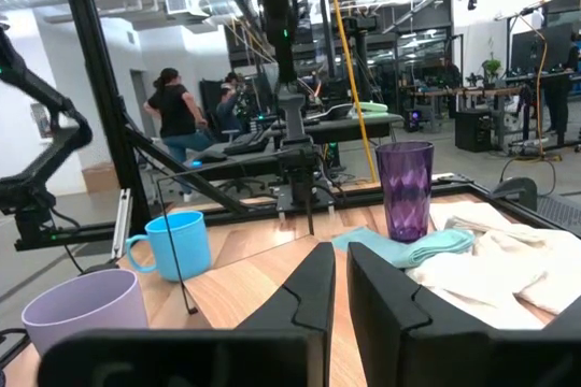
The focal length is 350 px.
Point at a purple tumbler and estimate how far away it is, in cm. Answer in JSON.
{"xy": [404, 157], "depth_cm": 52.7}
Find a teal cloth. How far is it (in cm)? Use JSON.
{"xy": [449, 241], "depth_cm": 43.2}
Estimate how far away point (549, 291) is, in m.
0.389
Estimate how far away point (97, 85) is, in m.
0.673
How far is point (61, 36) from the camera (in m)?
4.796
